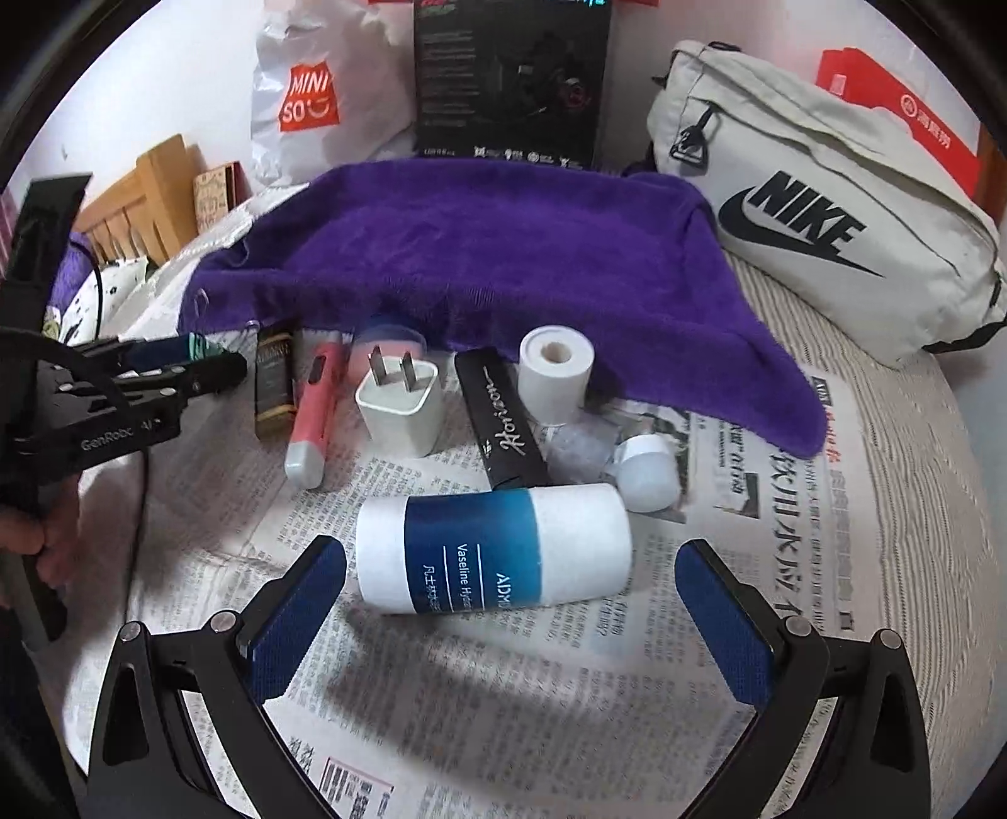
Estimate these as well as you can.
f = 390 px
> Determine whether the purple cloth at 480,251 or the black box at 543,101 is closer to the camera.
purple cloth
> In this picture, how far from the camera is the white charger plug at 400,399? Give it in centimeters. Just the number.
13.4
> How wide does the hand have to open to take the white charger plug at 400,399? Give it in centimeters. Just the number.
3.5
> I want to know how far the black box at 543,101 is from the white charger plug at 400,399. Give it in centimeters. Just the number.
37.3
